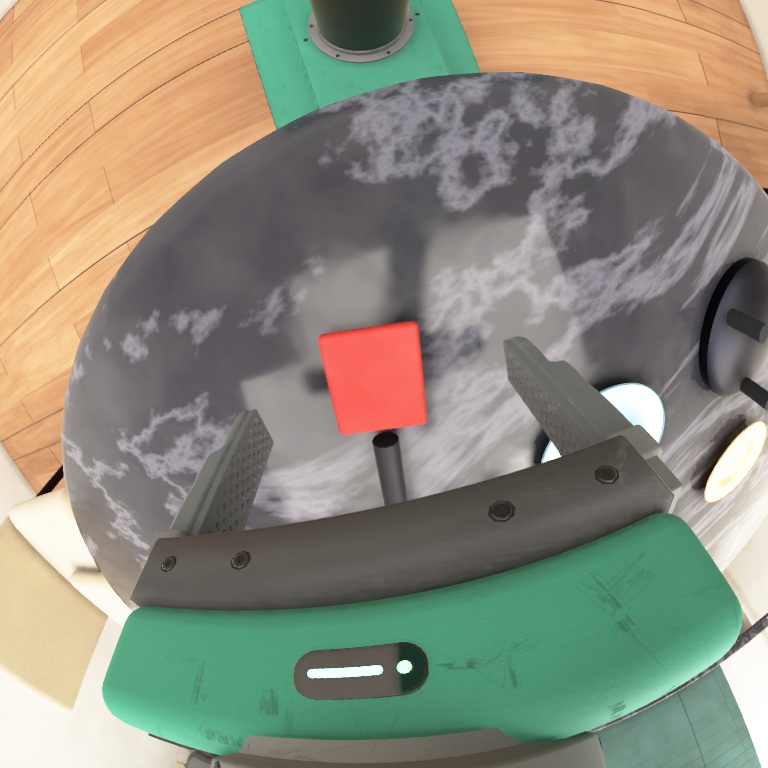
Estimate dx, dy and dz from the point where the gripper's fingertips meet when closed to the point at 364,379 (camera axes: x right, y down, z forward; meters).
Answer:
(-0.009, -0.007, 0.029)

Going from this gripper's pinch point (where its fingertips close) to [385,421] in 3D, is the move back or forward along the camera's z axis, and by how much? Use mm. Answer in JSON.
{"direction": "forward", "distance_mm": 41}

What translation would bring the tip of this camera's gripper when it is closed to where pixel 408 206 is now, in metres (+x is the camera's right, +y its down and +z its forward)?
(0.013, -0.090, 0.003)

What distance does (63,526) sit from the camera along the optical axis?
23.76 inches

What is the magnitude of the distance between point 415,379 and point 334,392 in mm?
43

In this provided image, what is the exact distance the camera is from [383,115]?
135 millimetres

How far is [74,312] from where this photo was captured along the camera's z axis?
86.7 cm

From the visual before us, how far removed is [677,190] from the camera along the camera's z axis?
14.5 centimetres

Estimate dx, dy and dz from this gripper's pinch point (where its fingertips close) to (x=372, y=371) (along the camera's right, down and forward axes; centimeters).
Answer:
(-0.5, -1.1, 2.7)

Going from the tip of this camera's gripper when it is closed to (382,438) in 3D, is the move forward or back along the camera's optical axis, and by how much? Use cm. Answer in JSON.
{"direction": "forward", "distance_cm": 5.6}

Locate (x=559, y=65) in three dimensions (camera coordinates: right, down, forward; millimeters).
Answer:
(477, -865, 606)

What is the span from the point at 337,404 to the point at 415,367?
46 millimetres

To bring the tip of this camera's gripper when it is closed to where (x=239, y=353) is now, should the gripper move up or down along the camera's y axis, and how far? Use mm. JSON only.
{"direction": "up", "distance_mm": 22}

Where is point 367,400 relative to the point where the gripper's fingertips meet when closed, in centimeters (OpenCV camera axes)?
(-0.7, 0.4, 3.5)

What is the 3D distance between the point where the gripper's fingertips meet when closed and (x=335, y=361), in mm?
37

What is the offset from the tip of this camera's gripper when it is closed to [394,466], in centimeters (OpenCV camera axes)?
(0.7, 4.4, 5.5)

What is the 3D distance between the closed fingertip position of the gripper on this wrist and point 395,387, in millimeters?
33

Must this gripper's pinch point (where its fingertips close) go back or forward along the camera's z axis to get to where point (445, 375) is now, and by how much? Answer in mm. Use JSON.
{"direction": "forward", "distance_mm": 46}

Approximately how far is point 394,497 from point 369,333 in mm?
108

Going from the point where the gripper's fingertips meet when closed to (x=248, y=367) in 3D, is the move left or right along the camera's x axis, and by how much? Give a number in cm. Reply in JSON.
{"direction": "left", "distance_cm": 7.5}
